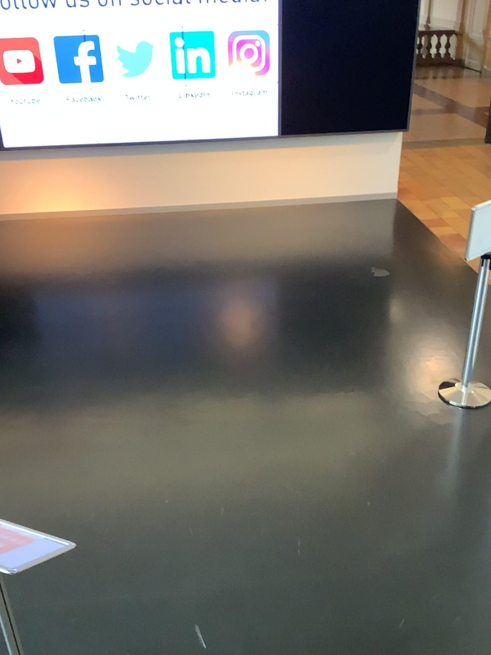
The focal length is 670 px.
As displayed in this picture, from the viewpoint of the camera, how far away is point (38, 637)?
2.93 m

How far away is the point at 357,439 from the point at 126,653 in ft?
6.18

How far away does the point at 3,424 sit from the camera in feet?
14.1

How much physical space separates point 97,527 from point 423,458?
191 cm

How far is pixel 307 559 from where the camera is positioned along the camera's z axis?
329 cm

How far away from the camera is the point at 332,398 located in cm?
450

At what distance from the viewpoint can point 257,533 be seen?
345 cm

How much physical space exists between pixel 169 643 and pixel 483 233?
2.95 meters

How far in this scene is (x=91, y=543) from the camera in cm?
339

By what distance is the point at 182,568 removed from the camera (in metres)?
3.25

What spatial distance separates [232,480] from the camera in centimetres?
380

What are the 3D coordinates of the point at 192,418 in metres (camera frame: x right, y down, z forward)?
(-0.35, 0.59, 4.34)

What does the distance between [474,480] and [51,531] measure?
2322 millimetres

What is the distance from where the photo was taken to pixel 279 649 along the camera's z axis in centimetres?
285

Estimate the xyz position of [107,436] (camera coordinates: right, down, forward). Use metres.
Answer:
(-0.87, 0.68, 4.18)

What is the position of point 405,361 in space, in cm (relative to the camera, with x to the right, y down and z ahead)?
(117, 25, 490)
